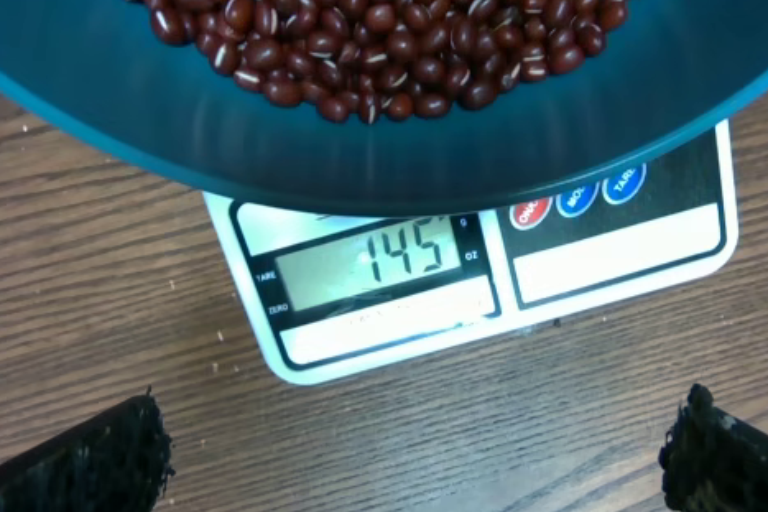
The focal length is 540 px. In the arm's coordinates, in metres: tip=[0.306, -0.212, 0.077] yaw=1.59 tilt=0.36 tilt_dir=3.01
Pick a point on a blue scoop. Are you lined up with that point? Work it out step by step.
Blue scoop: at (17, 5)
Where the gripper would land: (413, 327)
Error right in the image ≈ -0.064 m
Error up in the image ≈ 0.069 m
Image right, in the arm's axes = (cos(yaw), sin(yaw)) = (cos(1.59), sin(1.59)) = (-0.019, 1.000)
Image up, in the arm's axes = (-sin(yaw), cos(yaw)) = (-1.000, -0.019)
Move = error right × image right + error up × image up = -0.064 × (-0.019, 1.000) + 0.069 × (-1.000, -0.019) = (-0.068, -0.065) m
Target = tip + move = (0.306, -0.212) + (-0.068, -0.065) = (0.238, -0.277) m
Distance to move = √((-0.068)² + (-0.065)²) = 0.094 m
Lined up (within 0.02 m)? 0.094 ≥ 0.02, so no
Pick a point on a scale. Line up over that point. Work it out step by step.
Scale: at (370, 290)
Where the gripper would land: (413, 327)
Error right in the image ≈ -0.013 m
Error up in the image ≈ 0.011 m
Image right, in the arm's axes = (cos(yaw), sin(yaw)) = (cos(1.59), sin(1.59)) = (-0.019, 1.000)
Image up, in the arm's axes = (-sin(yaw), cos(yaw)) = (-1.000, -0.019)
Move = error right × image right + error up × image up = -0.013 × (-0.019, 1.000) + 0.011 × (-1.000, -0.019) = (-0.011, -0.013) m
Target = tip + move = (0.306, -0.212) + (-0.011, -0.013) = (0.295, -0.225) m
Distance to move = √((-0.011)² + (-0.013)²) = 0.017 m
Already lined up (within 0.02 m)? 0.017 < 0.02, so yes
